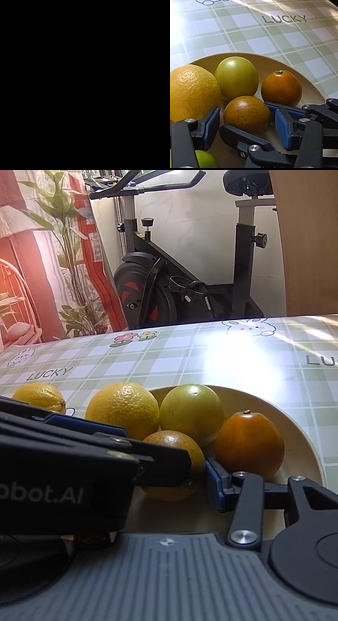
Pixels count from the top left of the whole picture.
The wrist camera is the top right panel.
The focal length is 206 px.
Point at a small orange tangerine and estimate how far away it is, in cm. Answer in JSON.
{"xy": [280, 87], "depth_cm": 19.9}
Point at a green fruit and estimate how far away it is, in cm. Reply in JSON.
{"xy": [237, 77], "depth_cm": 19.3}
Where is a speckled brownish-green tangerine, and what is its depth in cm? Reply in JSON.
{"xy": [246, 115], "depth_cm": 15.8}
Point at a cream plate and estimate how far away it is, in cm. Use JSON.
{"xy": [310, 92], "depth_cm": 22.4}
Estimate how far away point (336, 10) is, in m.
0.419
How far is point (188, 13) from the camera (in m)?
0.311
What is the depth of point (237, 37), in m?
0.294
